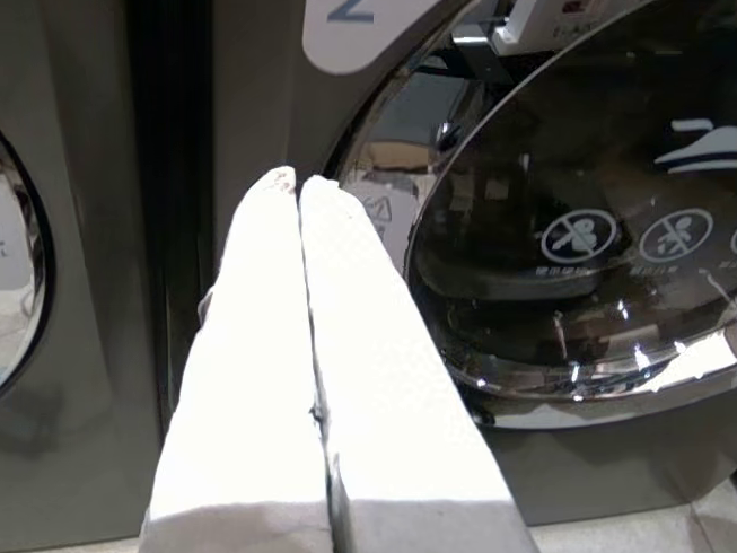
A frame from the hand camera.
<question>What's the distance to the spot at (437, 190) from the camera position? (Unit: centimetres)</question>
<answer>Roughly 50.7 centimetres from the viewpoint.</answer>
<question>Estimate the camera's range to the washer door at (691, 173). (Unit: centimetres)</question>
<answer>That's 55.2 centimetres.</answer>
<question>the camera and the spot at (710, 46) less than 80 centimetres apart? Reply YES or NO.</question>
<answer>YES</answer>
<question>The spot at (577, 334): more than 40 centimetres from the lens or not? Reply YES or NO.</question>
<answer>YES</answer>
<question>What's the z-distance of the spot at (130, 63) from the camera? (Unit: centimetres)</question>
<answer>Looks like 42.8 centimetres.</answer>
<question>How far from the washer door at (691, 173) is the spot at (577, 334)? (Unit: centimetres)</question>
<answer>About 17.2 centimetres apart.</answer>
